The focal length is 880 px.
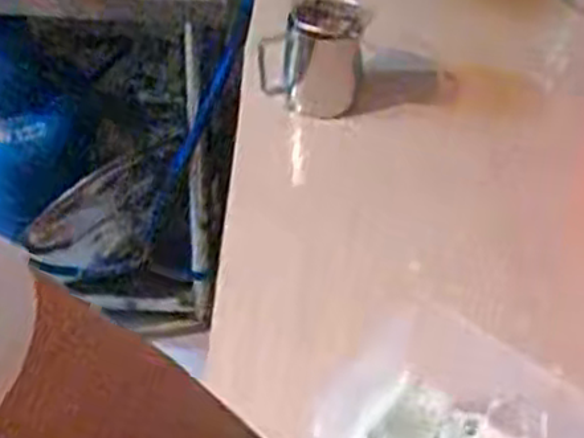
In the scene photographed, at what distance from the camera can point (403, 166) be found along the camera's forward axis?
853 millimetres

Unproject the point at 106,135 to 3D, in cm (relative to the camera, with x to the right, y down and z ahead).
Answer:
(-29.0, -13.2, 138.8)

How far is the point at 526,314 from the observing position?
31.68 inches

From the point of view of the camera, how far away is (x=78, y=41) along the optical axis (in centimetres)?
130.3

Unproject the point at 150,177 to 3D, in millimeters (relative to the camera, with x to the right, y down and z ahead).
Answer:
(-226, -66, 1414)

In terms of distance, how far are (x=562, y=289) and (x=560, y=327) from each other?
1.43 inches

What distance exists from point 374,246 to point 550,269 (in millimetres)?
176

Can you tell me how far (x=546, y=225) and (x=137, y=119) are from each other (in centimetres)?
75.1

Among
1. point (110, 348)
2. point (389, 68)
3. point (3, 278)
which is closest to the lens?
point (3, 278)

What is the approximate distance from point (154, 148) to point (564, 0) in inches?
25.91

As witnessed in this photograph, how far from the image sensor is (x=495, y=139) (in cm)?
83.5

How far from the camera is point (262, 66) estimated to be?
834mm

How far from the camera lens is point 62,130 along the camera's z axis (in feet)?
4.554

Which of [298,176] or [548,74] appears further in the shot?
[548,74]

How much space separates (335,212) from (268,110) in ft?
0.405

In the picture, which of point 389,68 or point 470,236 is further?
point 389,68

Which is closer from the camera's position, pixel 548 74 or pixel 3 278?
pixel 3 278

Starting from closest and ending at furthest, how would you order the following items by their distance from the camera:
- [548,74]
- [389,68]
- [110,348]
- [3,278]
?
[3,278]
[110,348]
[389,68]
[548,74]

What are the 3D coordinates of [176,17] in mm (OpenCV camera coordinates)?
(-168, -293, 1276)

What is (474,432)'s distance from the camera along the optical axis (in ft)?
1.958

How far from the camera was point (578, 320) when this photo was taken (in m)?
0.773

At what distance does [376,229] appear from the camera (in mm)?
882

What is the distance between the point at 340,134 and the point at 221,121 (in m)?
0.545
